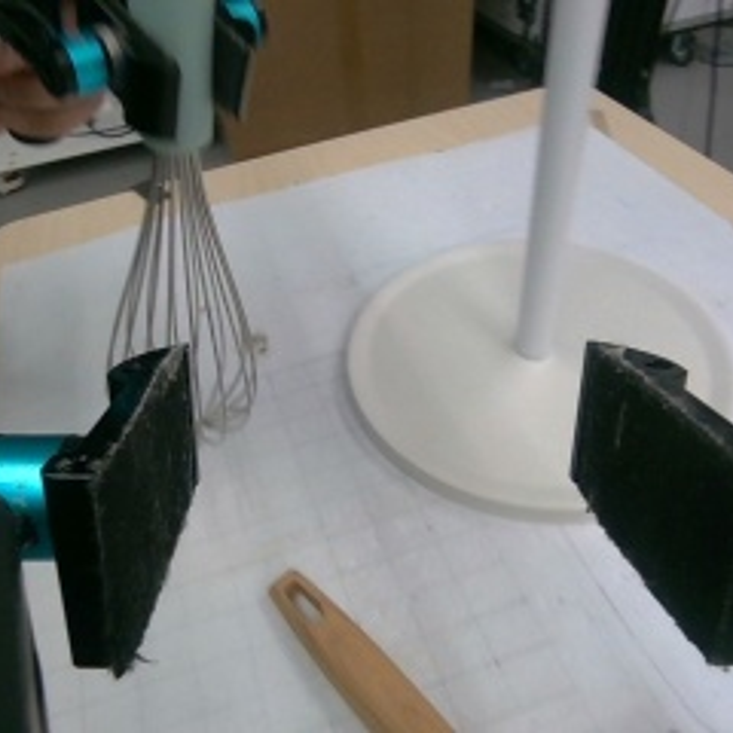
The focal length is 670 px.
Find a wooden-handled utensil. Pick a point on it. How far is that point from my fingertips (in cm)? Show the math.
Where the fingertips would meet: at (370, 416), depth ≈ 11.2 cm
Wooden-handled utensil: at (383, 694), depth ≈ 24.4 cm
Ahead = object depth - fingertip depth = 24.4 - 11.2 = 13.2 cm
Right of the fingertips ≈ 1.6 cm
Down from the fingertips ≈ 11.3 cm
Total distance = √(ahead² + right² + down²) = √(13.2² + 1.6² + 11.3²) = 17.4 cm
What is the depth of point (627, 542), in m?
0.094
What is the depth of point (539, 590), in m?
0.284
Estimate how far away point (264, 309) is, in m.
0.442
